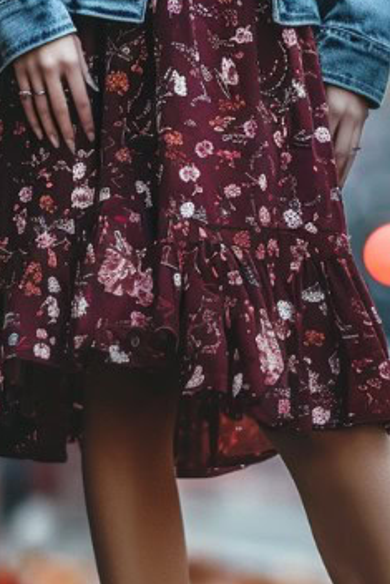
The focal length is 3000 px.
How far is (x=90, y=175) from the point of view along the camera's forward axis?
3.57m

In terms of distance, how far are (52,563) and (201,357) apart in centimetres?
790

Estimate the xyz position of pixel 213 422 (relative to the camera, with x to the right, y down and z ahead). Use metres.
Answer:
(0.03, 0.18, 4.20)

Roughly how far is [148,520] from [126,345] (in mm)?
446

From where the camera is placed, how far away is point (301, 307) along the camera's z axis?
355 centimetres

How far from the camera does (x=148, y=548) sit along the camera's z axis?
3804mm

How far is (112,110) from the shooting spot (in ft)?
11.7

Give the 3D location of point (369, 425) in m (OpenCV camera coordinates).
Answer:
(0.21, 0.16, 3.62)

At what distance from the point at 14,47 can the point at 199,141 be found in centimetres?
25

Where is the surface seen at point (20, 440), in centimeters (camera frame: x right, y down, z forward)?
(-23, 19, 393)

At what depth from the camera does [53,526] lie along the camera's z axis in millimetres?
13884

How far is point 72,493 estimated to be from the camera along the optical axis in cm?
1562

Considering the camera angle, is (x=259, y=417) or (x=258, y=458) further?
(x=258, y=458)

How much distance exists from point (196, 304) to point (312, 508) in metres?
0.44

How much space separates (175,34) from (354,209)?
58.6m

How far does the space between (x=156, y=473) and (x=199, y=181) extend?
0.49m

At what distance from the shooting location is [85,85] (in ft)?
11.7

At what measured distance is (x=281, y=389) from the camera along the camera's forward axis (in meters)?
3.43

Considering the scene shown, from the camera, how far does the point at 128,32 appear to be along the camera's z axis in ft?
11.9
